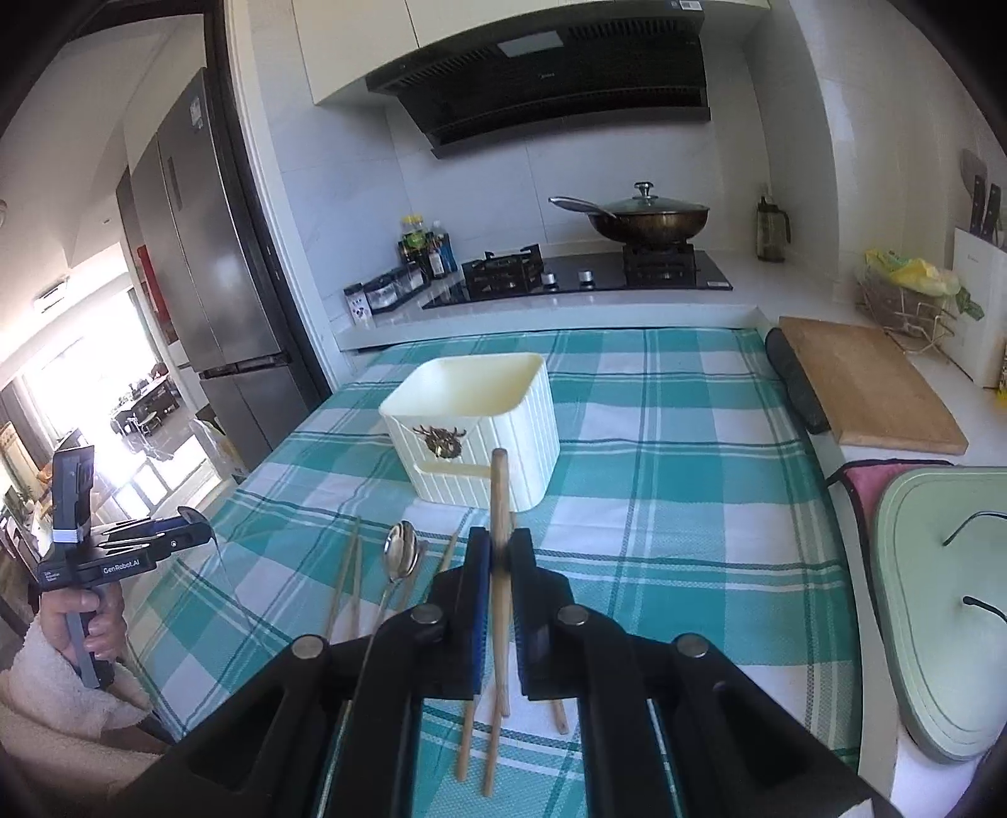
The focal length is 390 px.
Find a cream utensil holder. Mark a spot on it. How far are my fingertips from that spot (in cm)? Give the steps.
Where the fingertips would meet: at (500, 541), depth ~ 12.9 cm
Cream utensil holder: at (501, 390), depth ~ 46.0 cm
Forward = object depth - fingertip depth = 46.0 - 12.9 = 33.1 cm
Right of the fingertips ~ 0.5 cm
Down from the fingertips ~ -9.0 cm
Total distance = sqrt(forward**2 + right**2 + down**2) = sqrt(33.1**2 + 0.5**2 + (-9.0)**2) = 34.3 cm
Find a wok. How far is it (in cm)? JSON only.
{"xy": [655, 223], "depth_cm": 71.7}
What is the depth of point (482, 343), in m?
0.804
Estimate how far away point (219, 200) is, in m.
0.751
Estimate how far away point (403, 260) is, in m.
1.219
